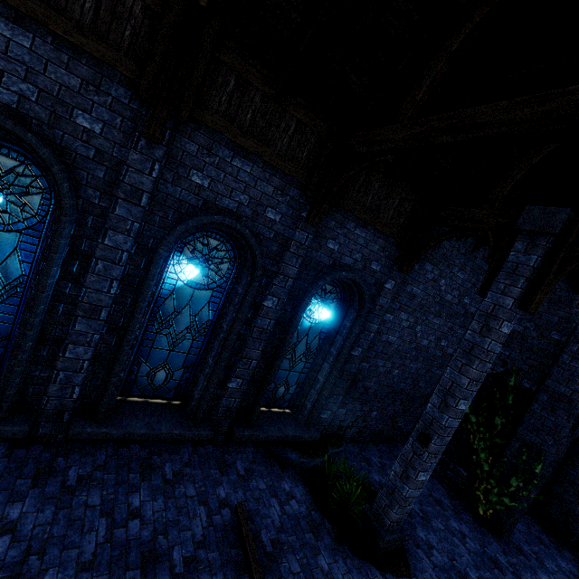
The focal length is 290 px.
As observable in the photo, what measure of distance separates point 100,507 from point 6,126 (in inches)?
209

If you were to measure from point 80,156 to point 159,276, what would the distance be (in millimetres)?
1953

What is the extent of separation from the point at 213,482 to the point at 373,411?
5.23 m

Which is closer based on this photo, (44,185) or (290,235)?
(44,185)

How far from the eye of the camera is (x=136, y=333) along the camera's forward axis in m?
4.99

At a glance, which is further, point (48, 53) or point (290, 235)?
point (290, 235)

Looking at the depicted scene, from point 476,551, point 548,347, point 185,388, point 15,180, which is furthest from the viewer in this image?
point 548,347

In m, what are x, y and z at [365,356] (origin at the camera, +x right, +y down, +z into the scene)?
(2.10, 1.85, 7.96)

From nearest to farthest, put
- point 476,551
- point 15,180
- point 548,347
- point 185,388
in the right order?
point 15,180, point 185,388, point 476,551, point 548,347

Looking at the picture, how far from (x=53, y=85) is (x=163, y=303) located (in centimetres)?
342

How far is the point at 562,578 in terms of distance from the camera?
717cm

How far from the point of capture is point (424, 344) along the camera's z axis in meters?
9.00

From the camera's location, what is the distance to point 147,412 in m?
5.65

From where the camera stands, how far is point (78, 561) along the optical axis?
368 cm

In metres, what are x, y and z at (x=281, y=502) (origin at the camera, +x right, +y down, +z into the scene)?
(-0.15, 4.28, 5.82)

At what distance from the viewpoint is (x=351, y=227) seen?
20.9 feet

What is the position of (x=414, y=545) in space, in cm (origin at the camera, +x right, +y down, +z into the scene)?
(268, 549, 619)

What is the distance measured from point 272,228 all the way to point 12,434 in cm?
524

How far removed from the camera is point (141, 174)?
429 centimetres

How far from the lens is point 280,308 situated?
6133 mm

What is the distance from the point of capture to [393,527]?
5.63 metres

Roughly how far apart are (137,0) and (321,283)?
5.07m

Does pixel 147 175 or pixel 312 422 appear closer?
pixel 147 175
